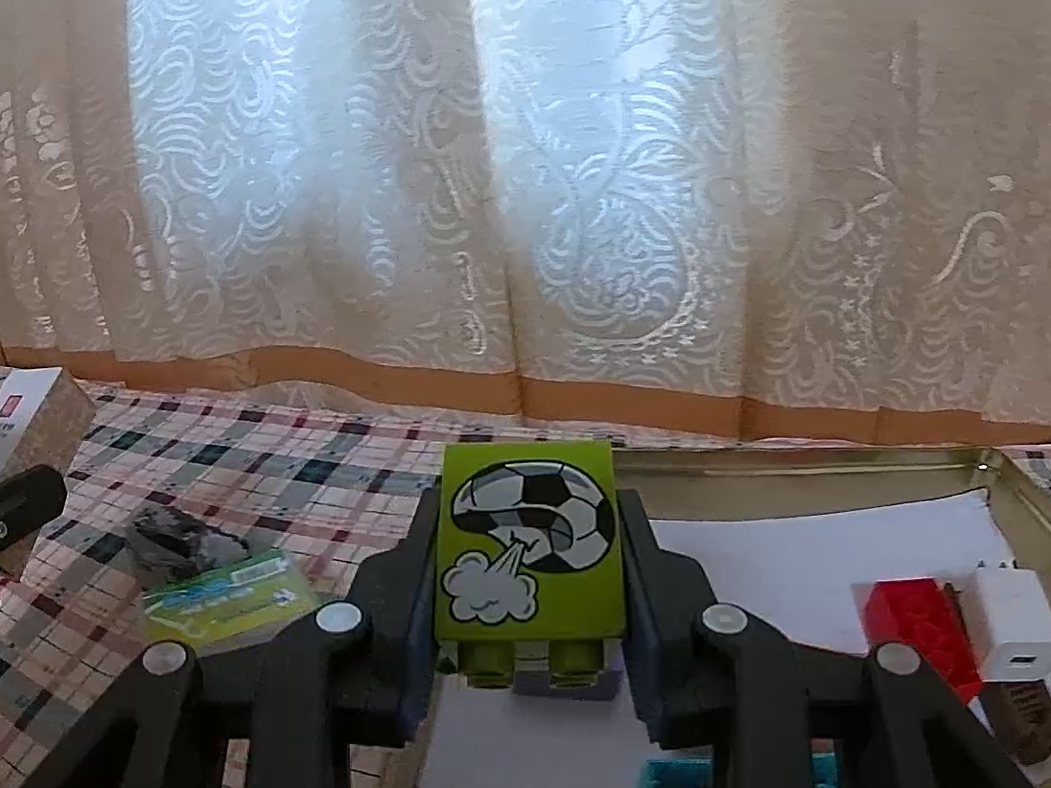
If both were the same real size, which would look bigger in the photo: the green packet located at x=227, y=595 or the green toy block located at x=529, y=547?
the green toy block
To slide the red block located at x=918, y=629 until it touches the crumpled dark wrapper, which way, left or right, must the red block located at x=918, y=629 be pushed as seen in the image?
left
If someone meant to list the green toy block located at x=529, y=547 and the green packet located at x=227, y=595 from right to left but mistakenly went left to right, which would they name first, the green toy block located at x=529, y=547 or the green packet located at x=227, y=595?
the green packet
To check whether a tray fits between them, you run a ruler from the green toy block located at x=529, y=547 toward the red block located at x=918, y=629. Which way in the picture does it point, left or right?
right
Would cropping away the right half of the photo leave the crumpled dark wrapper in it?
yes
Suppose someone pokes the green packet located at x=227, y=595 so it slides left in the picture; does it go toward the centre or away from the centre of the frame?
away from the centre
